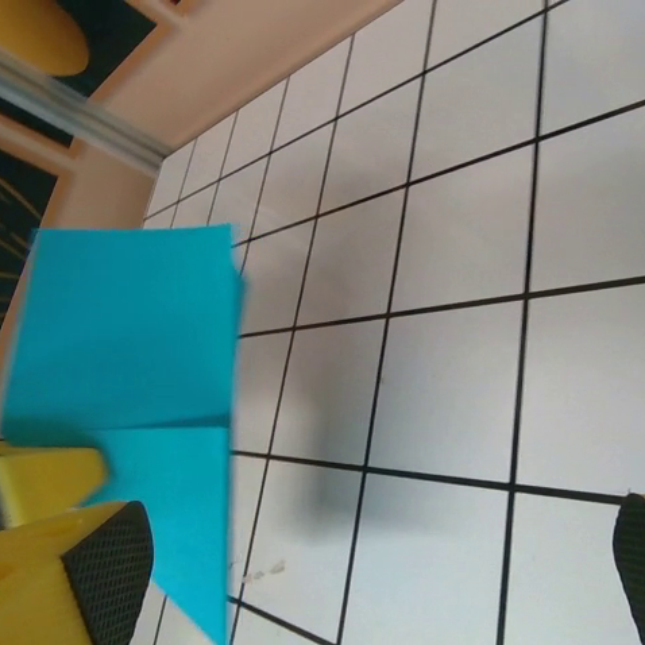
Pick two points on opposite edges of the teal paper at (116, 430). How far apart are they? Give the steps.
Real span ≈ 9.5 cm
Edge pixels: (1, 425), (228, 436)
Apparent span = sqrt((228 - 1)^2 + (436 - 425)^2) = 227 px
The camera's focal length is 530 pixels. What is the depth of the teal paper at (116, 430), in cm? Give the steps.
Depth = focal length * real span / apparent span = 530 * 9.5 / 227 = 22.2 cm
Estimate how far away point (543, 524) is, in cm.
24.3
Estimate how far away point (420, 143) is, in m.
0.39
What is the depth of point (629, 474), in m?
0.23
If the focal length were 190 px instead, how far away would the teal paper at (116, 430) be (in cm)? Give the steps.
Depth = focal length * real span / apparent span = 190 * 9.5 / 227 = 8.0 cm
